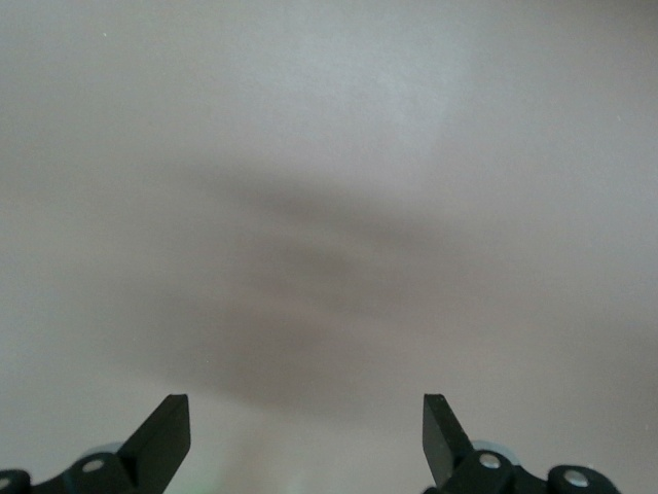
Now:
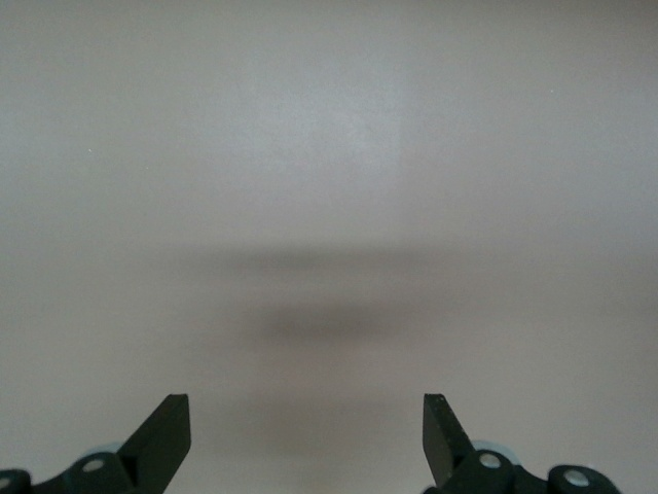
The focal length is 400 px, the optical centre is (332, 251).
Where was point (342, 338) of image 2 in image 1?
[321, 307]
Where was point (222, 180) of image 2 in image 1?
[241, 111]
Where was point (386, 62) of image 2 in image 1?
[454, 32]
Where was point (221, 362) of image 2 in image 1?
[193, 297]
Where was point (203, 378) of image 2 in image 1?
[171, 307]
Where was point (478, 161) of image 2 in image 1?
[514, 170]
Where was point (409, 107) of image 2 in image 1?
[463, 91]
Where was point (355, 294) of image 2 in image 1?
[346, 268]
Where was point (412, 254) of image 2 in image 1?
[416, 245]
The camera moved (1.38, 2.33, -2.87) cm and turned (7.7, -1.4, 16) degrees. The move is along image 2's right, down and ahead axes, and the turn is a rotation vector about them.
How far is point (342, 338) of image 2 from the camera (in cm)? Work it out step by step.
Same point in image 1: (321, 307)
Lens distortion: small
Without the rotation = (321, 307) rotated by (-7.7, 1.4, -16) degrees = (354, 362)
Shift in y = 362 - 338 = 24 px
Pixels from centre = 362 - 251 = 111 px
Depth = (focal length · move down - pixels from centre · move ahead) / shift = (400 · 2.33 - 111 · (-2.87)) / 24 = (932 - (-318.57)) / 24 = 1250.57 / 24 = 52.1 cm
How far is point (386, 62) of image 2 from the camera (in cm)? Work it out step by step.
Same point in image 1: (454, 32)
Lens distortion: small
Without the rotation = (454, 32) rotated by (-7.7, 1.4, -16) degrees = (402, 72)
Shift in x = 402 - 386 = 16 px
Pixels from centre = 402 - 332 = 70 px
Depth = (focal length · move right - pixels from centre · move ahead) / shift = (400 · 1.38 - 70 · (-2.87)) / 16 = (552 - (-200.9)) / 16 = 752.9 / 16 = 47.1 cm
